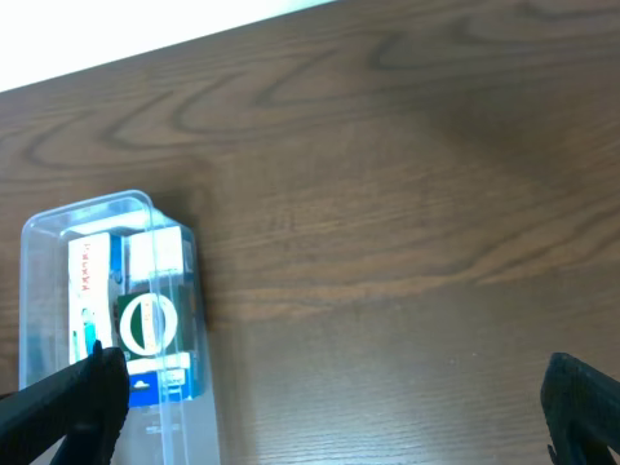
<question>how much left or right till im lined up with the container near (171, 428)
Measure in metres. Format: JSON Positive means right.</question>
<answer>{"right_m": -0.152}</answer>
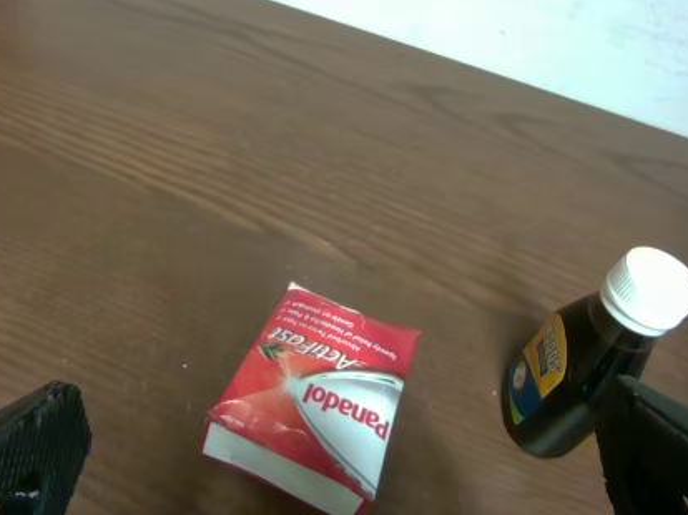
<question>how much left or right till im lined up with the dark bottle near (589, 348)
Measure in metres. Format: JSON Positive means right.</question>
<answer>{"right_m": 0.108}</answer>
